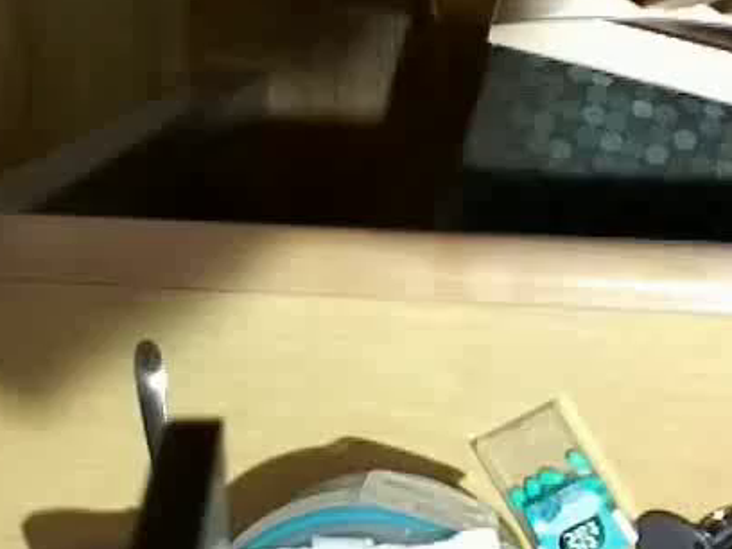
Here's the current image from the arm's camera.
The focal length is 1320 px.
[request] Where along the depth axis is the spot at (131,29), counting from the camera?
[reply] 1309 mm
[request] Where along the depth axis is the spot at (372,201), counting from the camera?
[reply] 1315 mm
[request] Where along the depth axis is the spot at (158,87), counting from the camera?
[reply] 1319 mm
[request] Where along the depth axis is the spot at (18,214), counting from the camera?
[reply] 650 mm
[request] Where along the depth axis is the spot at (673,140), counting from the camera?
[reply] 847 mm
